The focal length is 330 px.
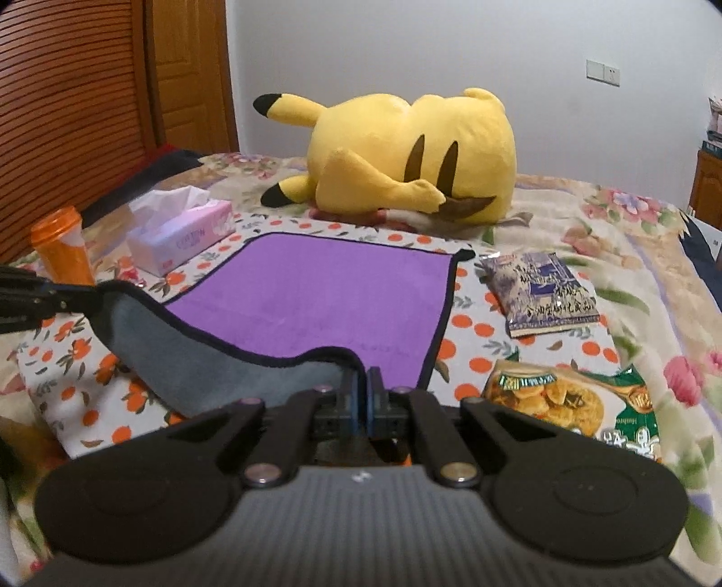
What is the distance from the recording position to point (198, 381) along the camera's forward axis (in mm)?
201

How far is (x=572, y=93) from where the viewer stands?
3.439 feet

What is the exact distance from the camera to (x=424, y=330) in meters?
0.30

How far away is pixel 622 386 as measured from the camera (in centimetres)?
18.7

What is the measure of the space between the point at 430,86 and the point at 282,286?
1.39m

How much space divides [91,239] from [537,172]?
5.456ft

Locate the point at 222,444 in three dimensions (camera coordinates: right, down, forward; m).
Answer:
(-0.030, 0.032, 0.062)

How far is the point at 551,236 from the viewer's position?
1.666ft

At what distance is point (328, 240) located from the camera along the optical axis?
0.46m

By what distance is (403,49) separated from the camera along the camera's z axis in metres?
1.23

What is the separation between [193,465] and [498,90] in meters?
1.61

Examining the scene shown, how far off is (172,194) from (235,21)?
1.81 meters

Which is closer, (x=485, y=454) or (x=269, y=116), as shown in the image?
(x=485, y=454)

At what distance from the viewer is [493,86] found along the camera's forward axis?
1192 mm

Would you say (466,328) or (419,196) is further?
(419,196)

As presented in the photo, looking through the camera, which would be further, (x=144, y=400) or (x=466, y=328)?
(x=466, y=328)

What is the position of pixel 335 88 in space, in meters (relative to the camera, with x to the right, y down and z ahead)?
(-0.141, -1.049, 1.461)
